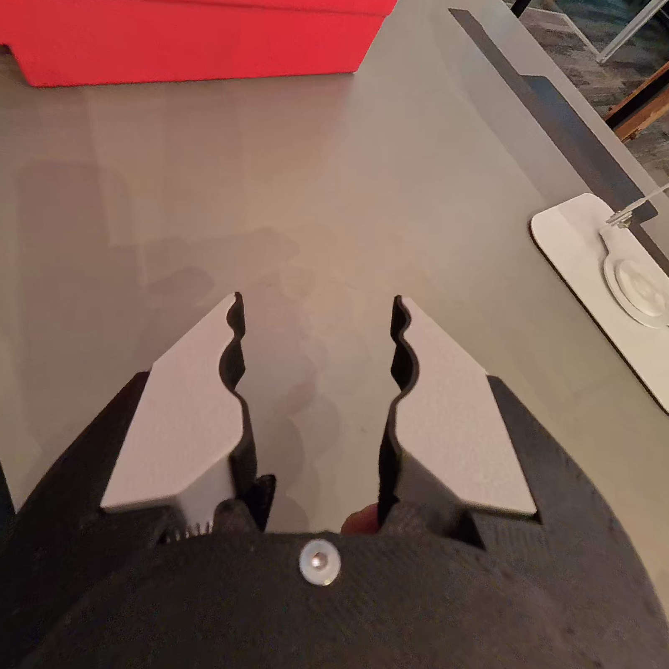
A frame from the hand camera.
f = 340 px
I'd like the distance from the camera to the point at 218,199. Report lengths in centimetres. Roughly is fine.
21 centimetres

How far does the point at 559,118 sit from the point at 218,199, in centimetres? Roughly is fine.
50 centimetres

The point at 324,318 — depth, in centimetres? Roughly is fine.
21 centimetres

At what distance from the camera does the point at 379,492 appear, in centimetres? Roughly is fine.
18 centimetres

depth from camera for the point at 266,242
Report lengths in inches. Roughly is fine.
8 inches

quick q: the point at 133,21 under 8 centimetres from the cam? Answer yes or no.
no

